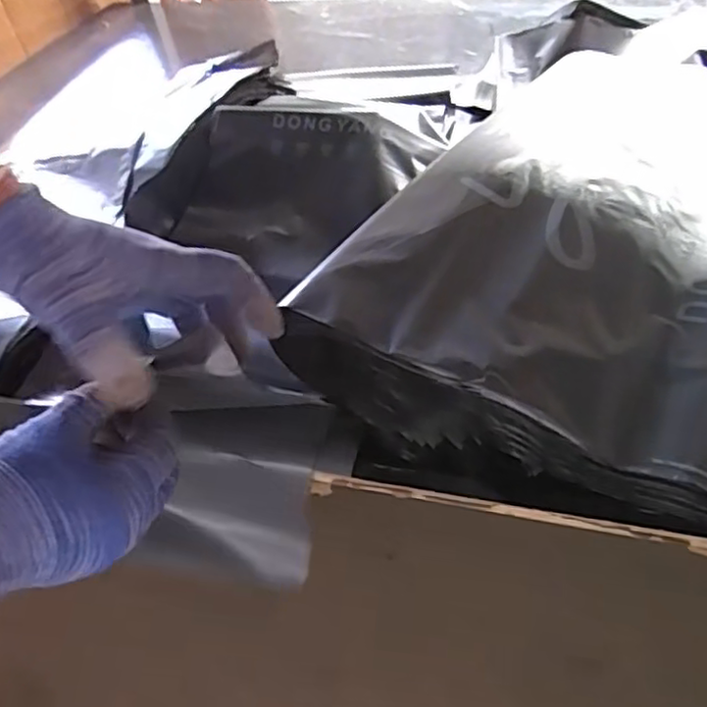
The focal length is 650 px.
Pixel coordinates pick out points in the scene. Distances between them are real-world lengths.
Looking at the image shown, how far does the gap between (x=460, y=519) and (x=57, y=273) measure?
1.798 ft

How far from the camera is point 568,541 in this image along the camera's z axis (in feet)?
2.24

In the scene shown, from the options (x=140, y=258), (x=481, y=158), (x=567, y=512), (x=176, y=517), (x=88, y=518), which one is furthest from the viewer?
(x=481, y=158)

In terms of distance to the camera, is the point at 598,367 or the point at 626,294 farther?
the point at 626,294

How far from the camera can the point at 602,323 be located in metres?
0.47

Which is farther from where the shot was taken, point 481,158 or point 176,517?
point 481,158

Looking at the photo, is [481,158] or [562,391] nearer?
[562,391]

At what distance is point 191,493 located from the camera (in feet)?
1.70

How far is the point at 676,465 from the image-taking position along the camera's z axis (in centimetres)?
38.8

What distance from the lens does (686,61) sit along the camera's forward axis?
0.77 m

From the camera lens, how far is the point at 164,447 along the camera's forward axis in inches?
13.21

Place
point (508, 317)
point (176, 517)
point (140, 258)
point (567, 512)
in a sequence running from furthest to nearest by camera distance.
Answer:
point (176, 517), point (508, 317), point (567, 512), point (140, 258)

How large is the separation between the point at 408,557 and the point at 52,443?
0.52 m

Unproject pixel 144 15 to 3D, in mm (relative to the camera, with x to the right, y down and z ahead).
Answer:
(-417, -676, 1380)

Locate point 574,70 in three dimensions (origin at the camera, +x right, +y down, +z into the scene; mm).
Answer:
(266, -339, 794)

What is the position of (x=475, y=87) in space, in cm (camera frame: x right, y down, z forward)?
(16.1, -34.9, 87.7)

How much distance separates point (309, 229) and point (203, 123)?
18.8cm

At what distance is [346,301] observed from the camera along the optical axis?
476 mm

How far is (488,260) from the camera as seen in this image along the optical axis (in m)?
0.51

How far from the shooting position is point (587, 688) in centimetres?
62.5

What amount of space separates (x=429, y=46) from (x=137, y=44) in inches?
21.30

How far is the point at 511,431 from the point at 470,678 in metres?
0.37

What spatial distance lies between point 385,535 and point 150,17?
1169 millimetres
